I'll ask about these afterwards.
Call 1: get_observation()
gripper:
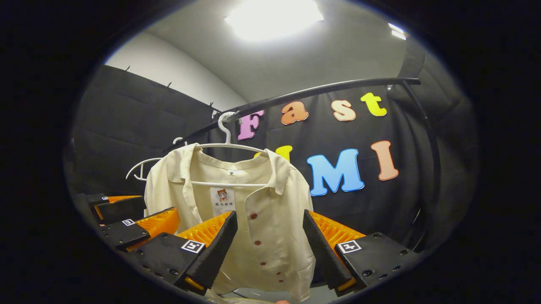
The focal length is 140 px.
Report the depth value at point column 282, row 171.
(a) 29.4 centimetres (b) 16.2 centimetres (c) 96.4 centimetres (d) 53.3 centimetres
a
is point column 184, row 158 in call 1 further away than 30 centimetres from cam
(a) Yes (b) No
b
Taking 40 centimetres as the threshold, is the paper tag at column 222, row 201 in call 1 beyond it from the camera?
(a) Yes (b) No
b
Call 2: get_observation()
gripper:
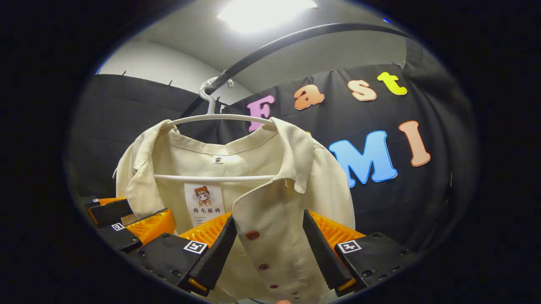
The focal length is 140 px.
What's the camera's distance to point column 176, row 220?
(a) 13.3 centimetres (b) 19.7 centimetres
a
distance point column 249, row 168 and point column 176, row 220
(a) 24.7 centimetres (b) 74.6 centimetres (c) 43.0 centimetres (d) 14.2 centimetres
d
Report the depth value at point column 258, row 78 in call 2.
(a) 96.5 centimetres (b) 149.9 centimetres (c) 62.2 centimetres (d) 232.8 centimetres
d
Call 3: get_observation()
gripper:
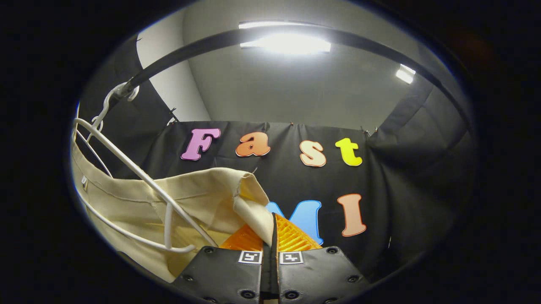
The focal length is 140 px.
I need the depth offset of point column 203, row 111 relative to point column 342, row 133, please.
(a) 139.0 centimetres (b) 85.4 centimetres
a
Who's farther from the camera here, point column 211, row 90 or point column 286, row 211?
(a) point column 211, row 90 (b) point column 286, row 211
a
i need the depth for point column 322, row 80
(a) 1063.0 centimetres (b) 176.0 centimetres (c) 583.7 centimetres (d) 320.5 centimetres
b
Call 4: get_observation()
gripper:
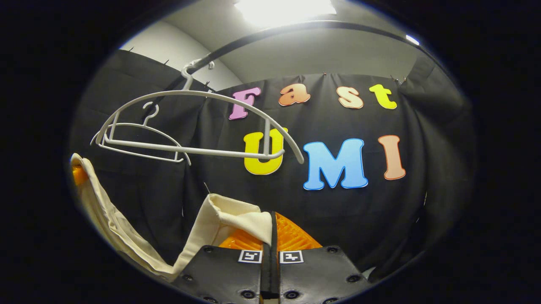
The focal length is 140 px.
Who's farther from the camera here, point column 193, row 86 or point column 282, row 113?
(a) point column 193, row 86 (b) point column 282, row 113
a
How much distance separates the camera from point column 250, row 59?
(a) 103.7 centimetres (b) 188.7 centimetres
b
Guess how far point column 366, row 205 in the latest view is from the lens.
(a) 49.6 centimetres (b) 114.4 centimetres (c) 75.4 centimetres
a
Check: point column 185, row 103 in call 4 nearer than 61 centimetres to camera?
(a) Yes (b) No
b
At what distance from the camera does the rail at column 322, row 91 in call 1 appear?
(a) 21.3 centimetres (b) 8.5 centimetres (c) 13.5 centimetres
a
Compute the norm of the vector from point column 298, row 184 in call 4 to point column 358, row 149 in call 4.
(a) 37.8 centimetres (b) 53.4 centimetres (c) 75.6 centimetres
a
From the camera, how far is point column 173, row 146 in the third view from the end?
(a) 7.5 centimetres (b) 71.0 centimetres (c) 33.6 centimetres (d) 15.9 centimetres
d
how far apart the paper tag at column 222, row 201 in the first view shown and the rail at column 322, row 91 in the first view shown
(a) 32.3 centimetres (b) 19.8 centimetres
a
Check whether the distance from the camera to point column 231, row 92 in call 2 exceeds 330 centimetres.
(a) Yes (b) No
b
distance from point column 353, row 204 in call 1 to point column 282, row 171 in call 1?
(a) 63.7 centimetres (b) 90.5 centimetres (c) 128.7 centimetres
a
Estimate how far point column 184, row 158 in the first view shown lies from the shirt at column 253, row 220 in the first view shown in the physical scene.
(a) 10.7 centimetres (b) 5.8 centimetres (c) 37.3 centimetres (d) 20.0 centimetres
d
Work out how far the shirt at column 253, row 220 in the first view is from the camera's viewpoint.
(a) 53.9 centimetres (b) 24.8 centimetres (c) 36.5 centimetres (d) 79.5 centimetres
b
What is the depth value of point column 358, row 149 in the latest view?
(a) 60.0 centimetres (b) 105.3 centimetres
a
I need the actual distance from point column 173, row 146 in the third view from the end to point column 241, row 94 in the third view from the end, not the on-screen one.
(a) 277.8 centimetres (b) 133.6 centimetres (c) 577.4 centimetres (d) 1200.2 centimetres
a
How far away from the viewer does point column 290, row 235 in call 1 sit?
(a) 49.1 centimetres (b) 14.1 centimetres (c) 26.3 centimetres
c
